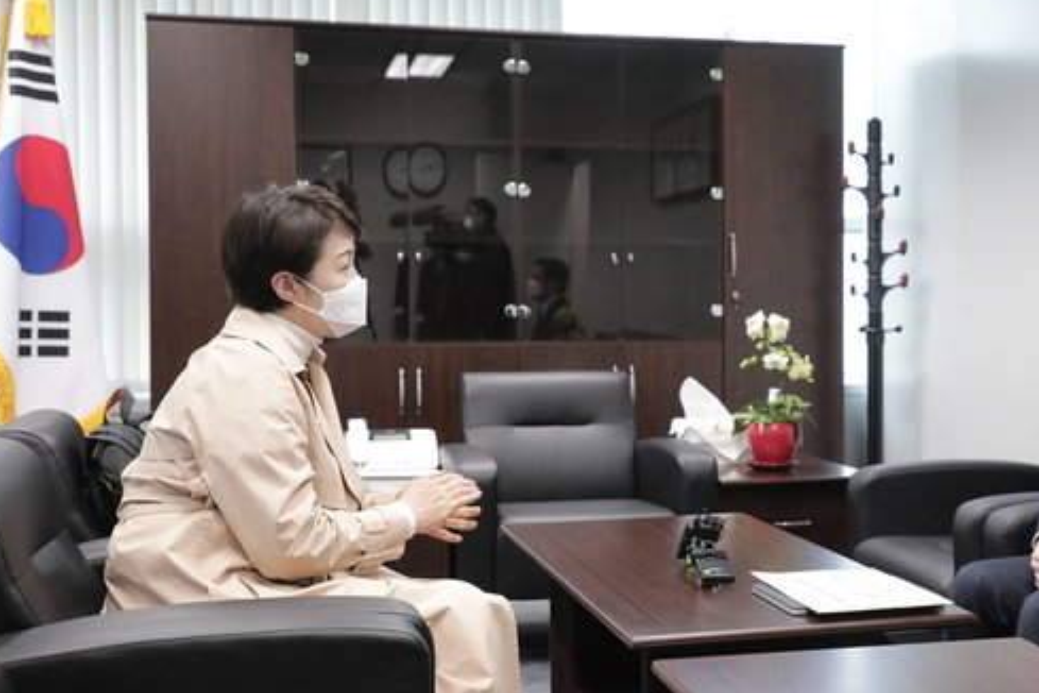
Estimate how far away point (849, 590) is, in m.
2.540
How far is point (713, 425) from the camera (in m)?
4.949
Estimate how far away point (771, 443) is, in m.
4.691
